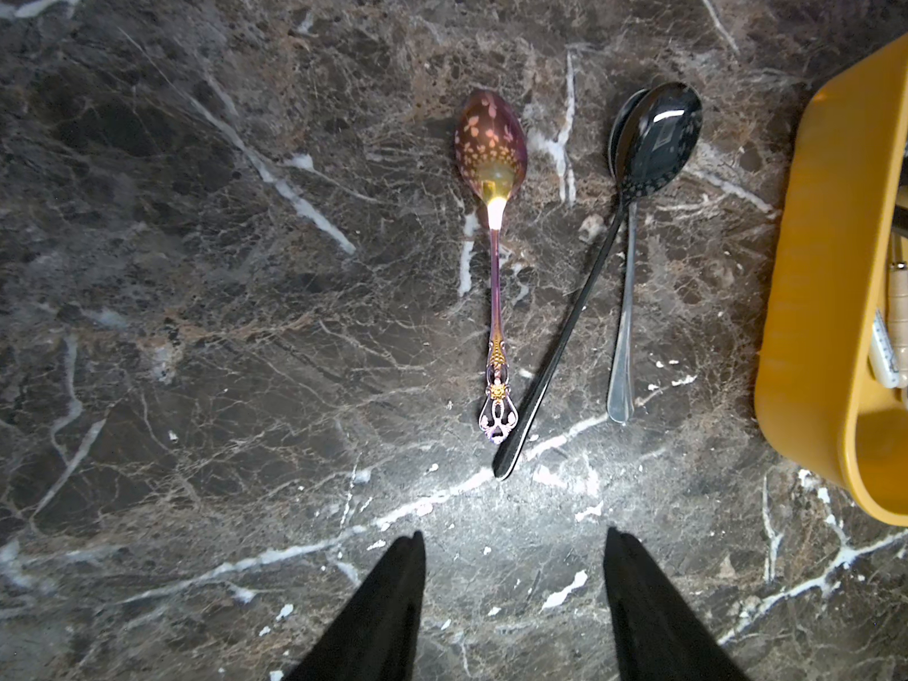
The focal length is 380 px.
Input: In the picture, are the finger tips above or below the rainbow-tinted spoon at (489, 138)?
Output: below
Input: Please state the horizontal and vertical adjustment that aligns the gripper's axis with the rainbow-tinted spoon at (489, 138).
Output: 0.009 meters left; 0.083 meters up
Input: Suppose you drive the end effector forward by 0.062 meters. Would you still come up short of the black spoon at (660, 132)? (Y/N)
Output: Y
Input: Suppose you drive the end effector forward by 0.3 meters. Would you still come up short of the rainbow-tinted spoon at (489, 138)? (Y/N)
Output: N
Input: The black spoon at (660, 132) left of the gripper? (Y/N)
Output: N
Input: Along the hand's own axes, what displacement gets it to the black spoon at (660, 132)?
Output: 0.075 meters right; 0.085 meters up; 0.147 meters forward
